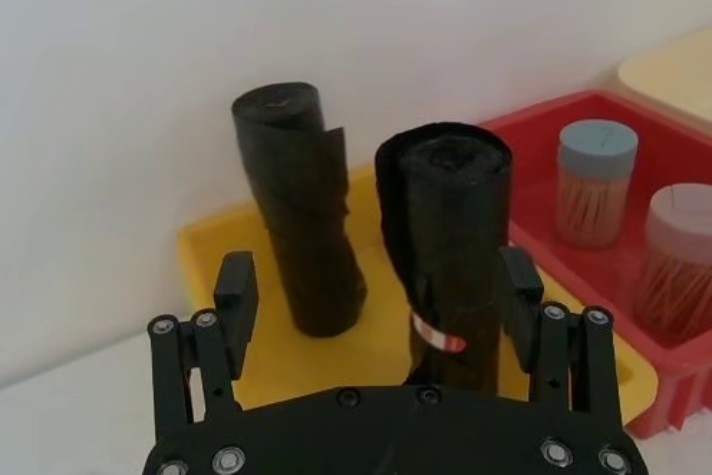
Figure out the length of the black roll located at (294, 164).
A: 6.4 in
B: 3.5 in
A: 6.4 in
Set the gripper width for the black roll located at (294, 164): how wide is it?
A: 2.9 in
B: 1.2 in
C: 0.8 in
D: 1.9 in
D: 1.9 in
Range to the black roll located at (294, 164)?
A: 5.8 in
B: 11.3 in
B: 11.3 in
